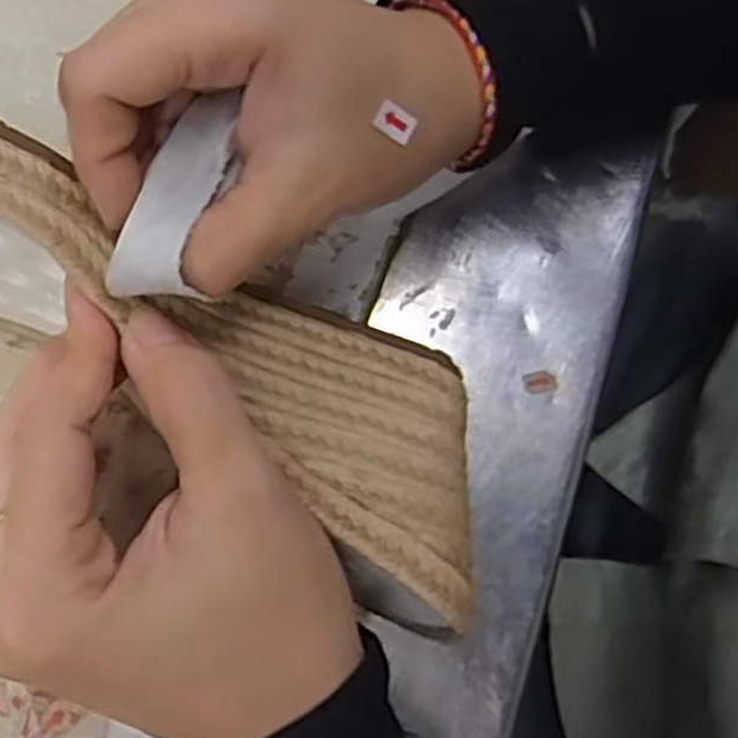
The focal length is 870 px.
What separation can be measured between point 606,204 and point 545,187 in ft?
0.072

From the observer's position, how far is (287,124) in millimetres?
198

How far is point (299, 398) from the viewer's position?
23.6 centimetres

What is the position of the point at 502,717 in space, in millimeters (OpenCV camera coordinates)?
(36, 97, 285)

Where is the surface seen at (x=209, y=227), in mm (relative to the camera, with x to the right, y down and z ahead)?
(-38, -34, 199)

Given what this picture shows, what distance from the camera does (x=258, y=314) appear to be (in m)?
0.241

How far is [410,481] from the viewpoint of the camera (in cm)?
23.4

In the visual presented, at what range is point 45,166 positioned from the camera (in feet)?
0.668

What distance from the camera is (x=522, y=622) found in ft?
0.951

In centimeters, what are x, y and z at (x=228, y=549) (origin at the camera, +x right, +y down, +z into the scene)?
(-3.2, 3.7, 19.8)

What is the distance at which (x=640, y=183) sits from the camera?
1.062 ft

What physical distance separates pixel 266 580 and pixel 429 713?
0.105 meters

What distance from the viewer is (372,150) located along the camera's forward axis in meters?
0.208

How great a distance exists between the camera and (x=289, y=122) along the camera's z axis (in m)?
0.198
